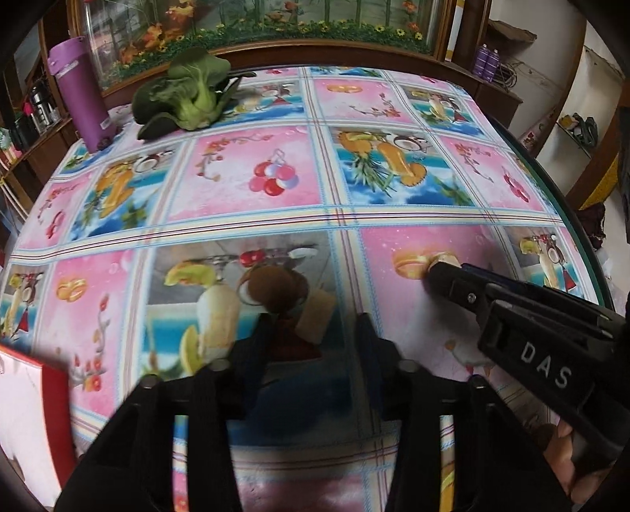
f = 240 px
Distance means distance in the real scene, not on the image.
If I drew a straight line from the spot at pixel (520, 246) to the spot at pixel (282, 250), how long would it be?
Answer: Just about 21.3 cm.
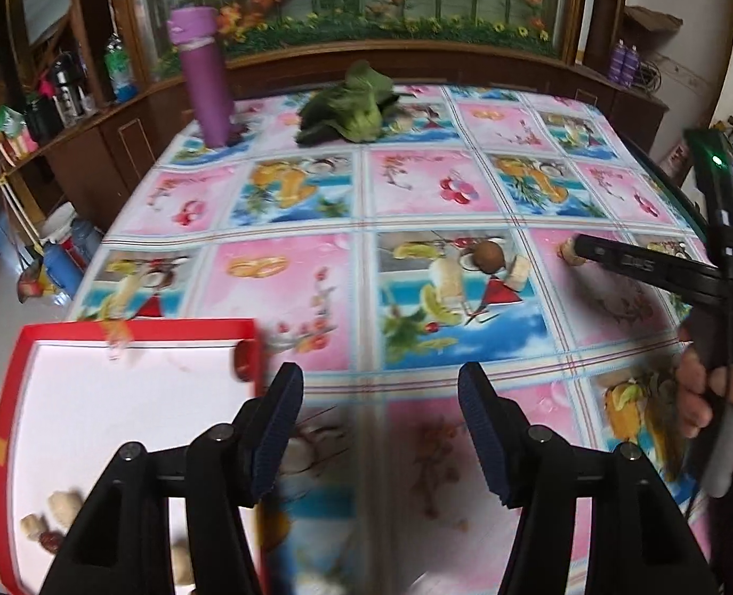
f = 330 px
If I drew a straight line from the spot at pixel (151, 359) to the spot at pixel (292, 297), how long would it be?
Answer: Just about 12.1 cm.
